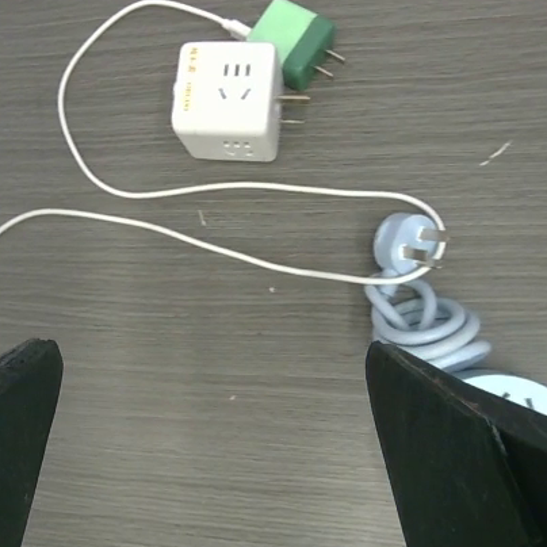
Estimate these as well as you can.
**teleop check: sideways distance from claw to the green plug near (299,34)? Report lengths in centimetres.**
right by 5.2 centimetres

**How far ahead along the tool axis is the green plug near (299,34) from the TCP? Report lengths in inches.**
approx. 9.8 inches

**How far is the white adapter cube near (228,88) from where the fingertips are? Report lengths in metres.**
approx. 0.199 metres

